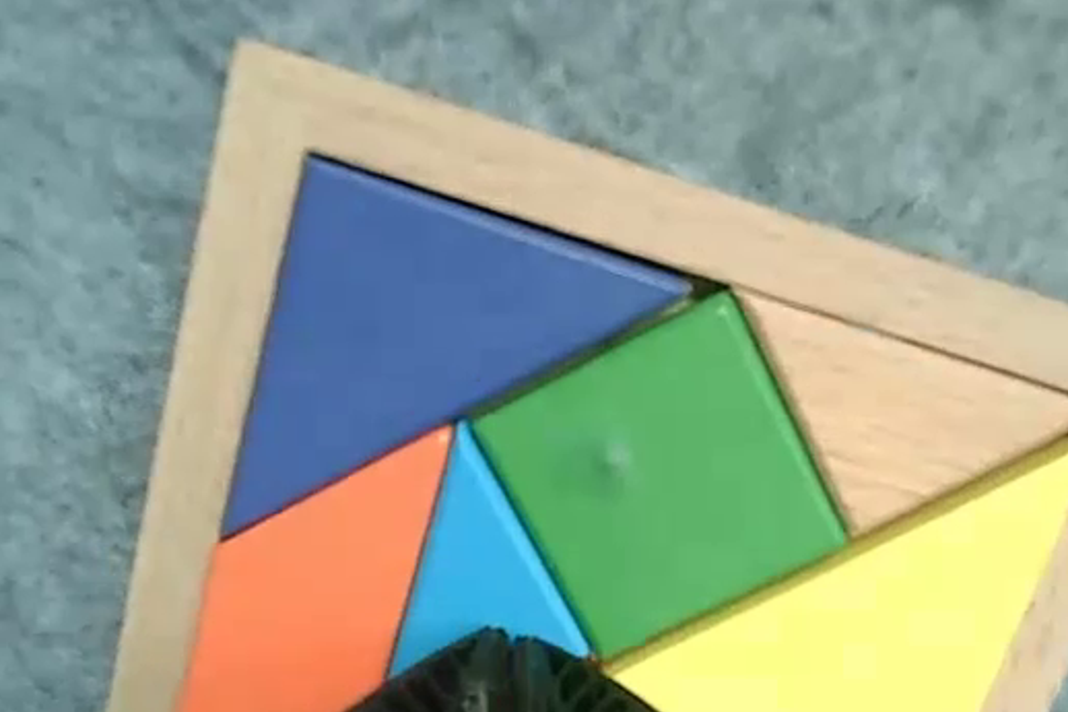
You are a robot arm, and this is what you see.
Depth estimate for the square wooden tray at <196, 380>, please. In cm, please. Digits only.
11.3

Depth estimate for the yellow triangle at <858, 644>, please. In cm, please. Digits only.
11.9

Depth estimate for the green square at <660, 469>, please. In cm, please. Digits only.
11.4

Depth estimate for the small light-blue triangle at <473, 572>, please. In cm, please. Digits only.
11.8

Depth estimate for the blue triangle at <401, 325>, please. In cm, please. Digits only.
11.1

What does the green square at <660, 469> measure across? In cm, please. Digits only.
3.4

